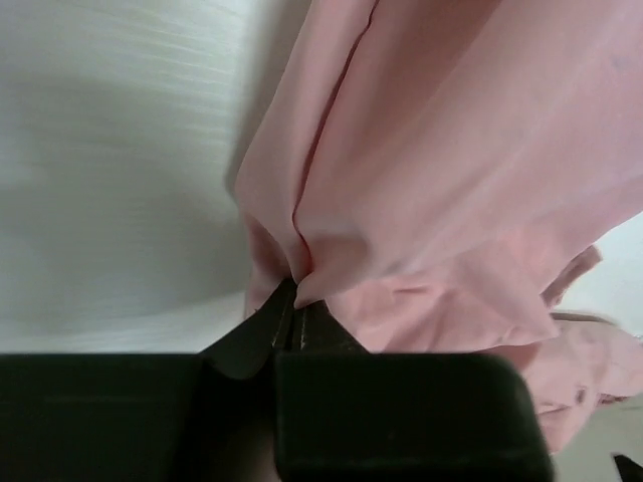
Query: distance camera the pink cloth near (422, 181)
A: 6 centimetres
B: 4 centimetres
C: 9 centimetres
D: 13 centimetres
Result: D
Query: If I'm looking through this camera, how far away is the point at (446, 63)?
A: 12 centimetres
B: 6 centimetres
Result: A
Query: Please report the distance between the lens and the point at (609, 292).
A: 17 centimetres
B: 8 centimetres
C: 4 centimetres
D: 36 centimetres
Result: D
Query: Could you estimate how far the point at (76, 328) is from the camera?
A: 8 centimetres
B: 5 centimetres
C: 13 centimetres
Result: C
Query: In this picture, how far from the camera is the point at (138, 187)?
A: 11 centimetres
B: 4 centimetres
C: 6 centimetres
Result: A
Query: Estimate how far from the lens the point at (105, 250) is.
A: 12 centimetres
B: 20 centimetres
Result: A
Query: i need the depth for the point at (300, 47)
A: 10 centimetres
B: 16 centimetres
Result: A
